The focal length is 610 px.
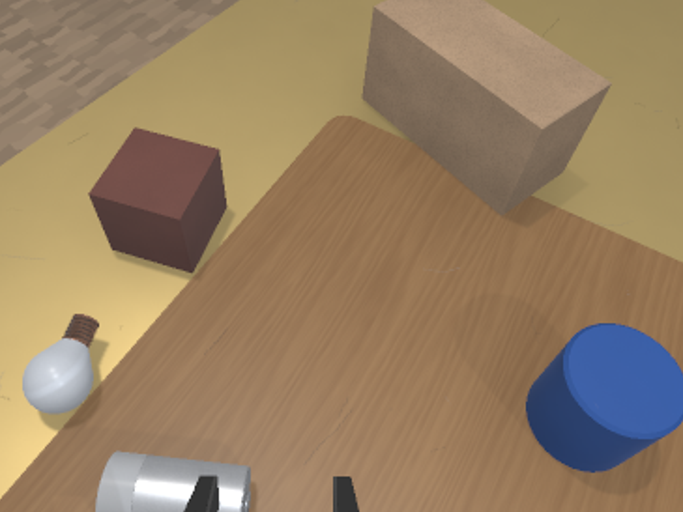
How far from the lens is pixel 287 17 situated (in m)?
0.407

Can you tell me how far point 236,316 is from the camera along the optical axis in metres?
0.277

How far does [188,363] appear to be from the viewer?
0.263m

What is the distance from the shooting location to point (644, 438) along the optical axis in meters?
0.214

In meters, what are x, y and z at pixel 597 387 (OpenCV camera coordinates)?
(0.090, 0.046, 0.222)

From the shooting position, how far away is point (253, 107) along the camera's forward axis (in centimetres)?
35.6

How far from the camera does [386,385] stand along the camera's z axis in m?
0.265

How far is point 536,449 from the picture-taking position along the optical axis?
25.5 cm

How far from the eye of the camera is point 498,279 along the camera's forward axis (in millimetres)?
299
